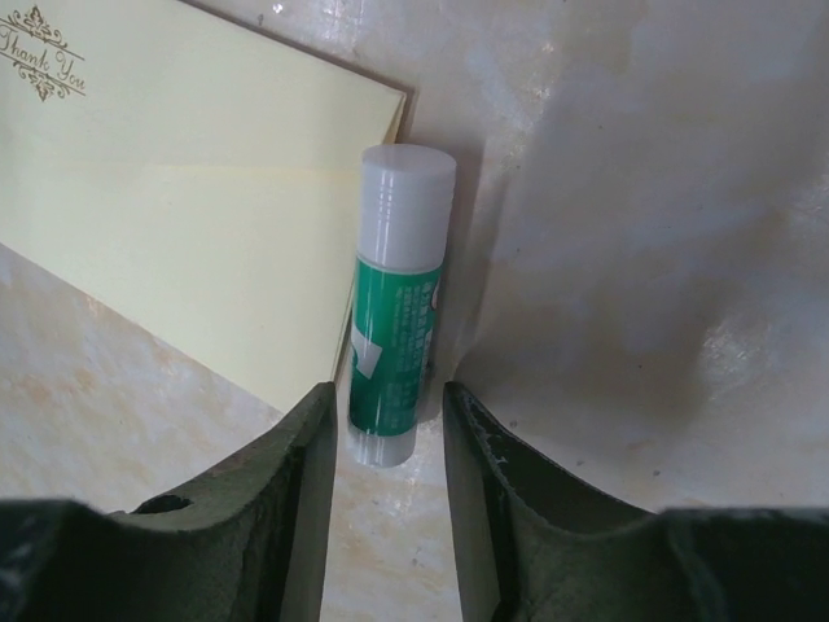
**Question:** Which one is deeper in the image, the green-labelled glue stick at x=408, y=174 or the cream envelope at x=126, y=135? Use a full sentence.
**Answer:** Out of the cream envelope at x=126, y=135 and the green-labelled glue stick at x=408, y=174, the one further from the camera is the cream envelope.

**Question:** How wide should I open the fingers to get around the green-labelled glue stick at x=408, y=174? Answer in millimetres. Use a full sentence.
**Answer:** To fit around the green-labelled glue stick at x=408, y=174, the fingers should spread 18 millimetres.

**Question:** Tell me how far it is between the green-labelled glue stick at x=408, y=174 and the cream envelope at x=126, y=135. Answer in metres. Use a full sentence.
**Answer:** A straight line from the green-labelled glue stick at x=408, y=174 to the cream envelope at x=126, y=135 would be 0.10 metres long.

